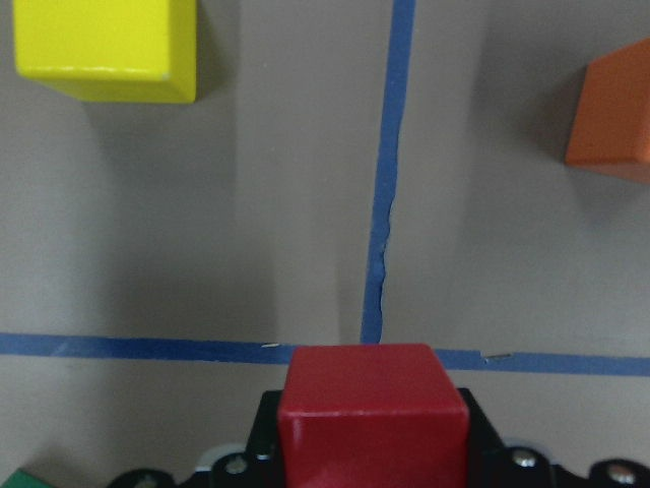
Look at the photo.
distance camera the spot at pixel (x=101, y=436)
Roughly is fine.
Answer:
Roughly 22 centimeters.
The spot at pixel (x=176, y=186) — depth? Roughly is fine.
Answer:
Roughly 21 centimeters.
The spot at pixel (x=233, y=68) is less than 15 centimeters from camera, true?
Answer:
No.
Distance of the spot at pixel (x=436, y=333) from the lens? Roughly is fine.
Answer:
Roughly 22 centimeters.
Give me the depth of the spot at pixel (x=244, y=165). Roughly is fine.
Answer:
Roughly 21 centimeters.
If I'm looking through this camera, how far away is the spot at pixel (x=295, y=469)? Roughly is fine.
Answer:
Roughly 12 centimeters.
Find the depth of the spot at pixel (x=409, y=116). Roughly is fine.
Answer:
Roughly 21 centimeters.
